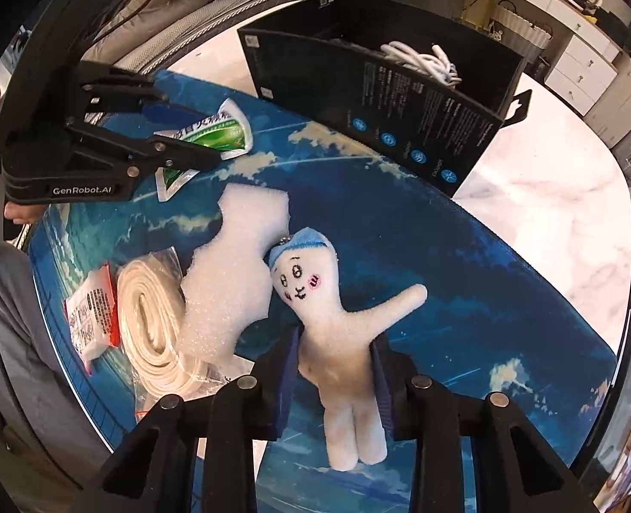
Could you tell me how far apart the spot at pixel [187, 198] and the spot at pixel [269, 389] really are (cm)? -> 14
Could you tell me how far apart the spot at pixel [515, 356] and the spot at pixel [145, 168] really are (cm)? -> 23
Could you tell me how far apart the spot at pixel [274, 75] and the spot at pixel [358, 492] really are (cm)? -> 26
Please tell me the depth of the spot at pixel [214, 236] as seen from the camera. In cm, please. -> 15
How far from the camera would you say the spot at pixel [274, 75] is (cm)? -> 15
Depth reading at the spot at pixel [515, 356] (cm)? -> 11
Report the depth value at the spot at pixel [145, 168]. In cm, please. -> 11
